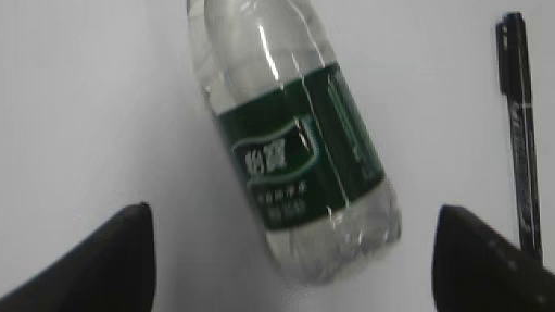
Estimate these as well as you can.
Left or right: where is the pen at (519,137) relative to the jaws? Right.
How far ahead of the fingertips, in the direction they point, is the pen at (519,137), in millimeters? Approximately 160 millimeters.
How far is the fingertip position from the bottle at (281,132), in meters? Approximately 0.095 meters.
